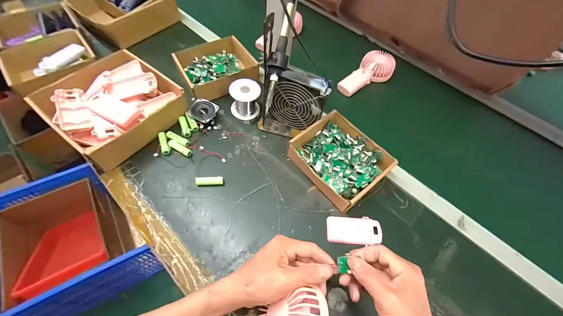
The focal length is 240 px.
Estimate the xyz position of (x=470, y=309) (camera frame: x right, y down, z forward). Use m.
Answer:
(0.298, 0.238, 0.376)

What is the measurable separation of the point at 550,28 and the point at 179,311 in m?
0.831

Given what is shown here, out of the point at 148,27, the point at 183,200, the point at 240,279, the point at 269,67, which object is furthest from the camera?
the point at 148,27

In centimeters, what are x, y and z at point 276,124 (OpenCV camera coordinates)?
(-1.2, -7.5, 53.2)

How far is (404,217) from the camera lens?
1.469 feet

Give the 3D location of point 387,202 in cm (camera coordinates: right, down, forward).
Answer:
(20.4, 8.6, 46.2)

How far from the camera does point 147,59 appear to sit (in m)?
0.659

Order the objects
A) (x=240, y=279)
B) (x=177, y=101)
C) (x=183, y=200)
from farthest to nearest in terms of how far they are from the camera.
(x=177, y=101), (x=183, y=200), (x=240, y=279)

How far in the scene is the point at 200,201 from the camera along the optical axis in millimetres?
438

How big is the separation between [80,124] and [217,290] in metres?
0.397

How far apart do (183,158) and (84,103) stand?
209 millimetres

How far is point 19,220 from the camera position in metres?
0.813

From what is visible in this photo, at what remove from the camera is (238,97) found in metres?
0.501

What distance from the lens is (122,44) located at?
24.57 inches

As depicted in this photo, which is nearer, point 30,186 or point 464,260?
point 464,260

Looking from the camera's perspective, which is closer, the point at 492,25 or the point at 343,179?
the point at 343,179

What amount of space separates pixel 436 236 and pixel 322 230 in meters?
0.207

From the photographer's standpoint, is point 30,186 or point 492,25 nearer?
point 492,25

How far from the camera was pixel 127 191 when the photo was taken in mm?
432

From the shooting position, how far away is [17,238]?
0.819 meters

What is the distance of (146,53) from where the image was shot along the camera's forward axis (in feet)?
2.162

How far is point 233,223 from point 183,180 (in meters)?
0.130

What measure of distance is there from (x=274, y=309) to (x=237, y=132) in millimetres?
344
